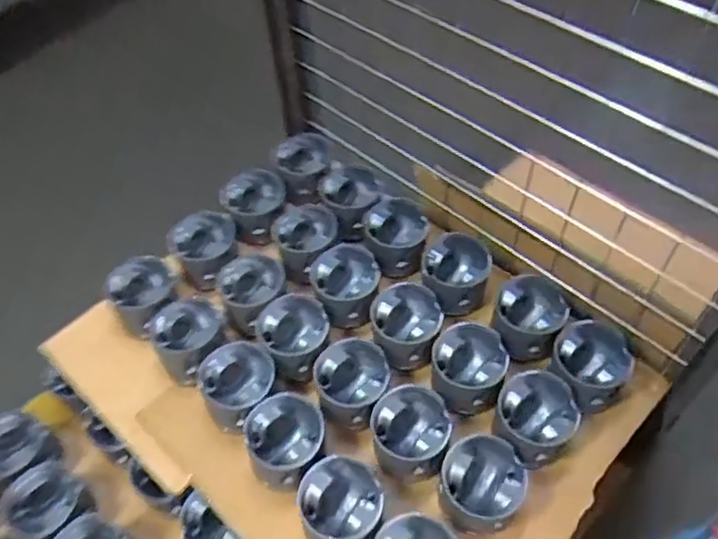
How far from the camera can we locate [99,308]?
0.884 metres

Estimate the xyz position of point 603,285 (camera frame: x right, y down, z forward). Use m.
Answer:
(0.309, 0.020, 0.824)

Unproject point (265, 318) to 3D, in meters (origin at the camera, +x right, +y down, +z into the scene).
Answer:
(-0.120, 0.063, 0.833)

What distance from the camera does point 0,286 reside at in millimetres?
2186

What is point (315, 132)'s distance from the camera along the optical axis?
1075mm

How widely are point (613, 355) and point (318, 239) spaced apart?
41.9cm

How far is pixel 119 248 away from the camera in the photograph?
7.435ft

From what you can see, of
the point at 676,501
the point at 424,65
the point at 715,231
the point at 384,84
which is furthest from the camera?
the point at 676,501

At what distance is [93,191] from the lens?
2133 mm

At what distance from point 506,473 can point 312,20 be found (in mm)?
637

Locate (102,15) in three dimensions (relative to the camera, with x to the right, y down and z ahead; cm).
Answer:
(-68.1, -67.5, 171.9)

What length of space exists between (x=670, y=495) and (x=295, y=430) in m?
0.789

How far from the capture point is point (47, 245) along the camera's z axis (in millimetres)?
2173

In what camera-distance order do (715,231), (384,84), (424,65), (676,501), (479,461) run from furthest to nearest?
1. (676,501)
2. (384,84)
3. (424,65)
4. (479,461)
5. (715,231)

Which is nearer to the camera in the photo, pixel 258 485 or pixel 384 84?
pixel 258 485

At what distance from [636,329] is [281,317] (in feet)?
1.494

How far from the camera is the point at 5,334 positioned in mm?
2238

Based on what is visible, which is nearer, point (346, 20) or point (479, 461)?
point (479, 461)

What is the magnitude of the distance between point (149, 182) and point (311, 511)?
1653 millimetres

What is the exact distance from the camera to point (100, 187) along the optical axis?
2132mm

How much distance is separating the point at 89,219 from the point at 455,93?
172.4cm

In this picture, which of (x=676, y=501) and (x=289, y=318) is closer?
(x=289, y=318)

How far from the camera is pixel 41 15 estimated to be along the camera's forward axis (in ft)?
5.545
